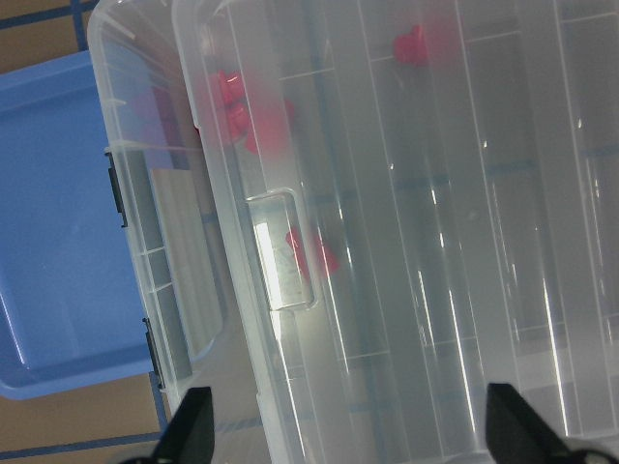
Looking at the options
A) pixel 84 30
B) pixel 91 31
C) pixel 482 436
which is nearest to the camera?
pixel 91 31

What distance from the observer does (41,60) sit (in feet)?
1.520

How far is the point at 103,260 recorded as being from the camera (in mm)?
487

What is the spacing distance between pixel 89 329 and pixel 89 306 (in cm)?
2.6

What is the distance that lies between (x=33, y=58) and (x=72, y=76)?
0.055 m

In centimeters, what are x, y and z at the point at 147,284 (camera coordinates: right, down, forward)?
(-11.4, 3.5, 31.1)

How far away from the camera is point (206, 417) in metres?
0.137

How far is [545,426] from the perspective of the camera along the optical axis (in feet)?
0.383

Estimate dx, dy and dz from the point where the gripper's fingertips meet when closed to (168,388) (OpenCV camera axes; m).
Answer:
(-0.115, 0.053, 0.159)

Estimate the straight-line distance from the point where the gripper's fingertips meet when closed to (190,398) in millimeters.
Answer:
56

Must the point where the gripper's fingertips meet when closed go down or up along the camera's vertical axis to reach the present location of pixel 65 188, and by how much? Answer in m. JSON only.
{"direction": "up", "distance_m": 0.106}

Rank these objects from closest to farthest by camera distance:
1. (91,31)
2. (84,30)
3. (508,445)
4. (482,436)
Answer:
(508,445), (91,31), (482,436), (84,30)

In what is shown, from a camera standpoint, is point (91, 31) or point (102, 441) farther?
point (102, 441)

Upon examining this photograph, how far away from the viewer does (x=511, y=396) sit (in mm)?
134

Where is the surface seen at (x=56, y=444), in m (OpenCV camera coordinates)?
(-0.298, 0.246, 0.521)

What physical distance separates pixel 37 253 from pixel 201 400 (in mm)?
447

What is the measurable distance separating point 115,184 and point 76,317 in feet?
0.863

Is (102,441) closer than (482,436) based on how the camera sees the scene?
No

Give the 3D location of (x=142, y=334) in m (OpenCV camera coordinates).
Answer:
(-0.187, 0.112, 0.494)

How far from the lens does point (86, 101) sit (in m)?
0.468

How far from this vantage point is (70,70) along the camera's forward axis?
443 mm

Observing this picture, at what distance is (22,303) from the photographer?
0.499 meters

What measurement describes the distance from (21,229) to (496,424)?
51.6 cm

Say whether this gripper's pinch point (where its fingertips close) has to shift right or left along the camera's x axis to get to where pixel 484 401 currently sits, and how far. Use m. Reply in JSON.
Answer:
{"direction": "right", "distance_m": 0.125}

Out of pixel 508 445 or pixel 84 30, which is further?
pixel 84 30

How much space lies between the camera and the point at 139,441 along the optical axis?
51.6 centimetres

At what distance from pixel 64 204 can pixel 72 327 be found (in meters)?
0.137
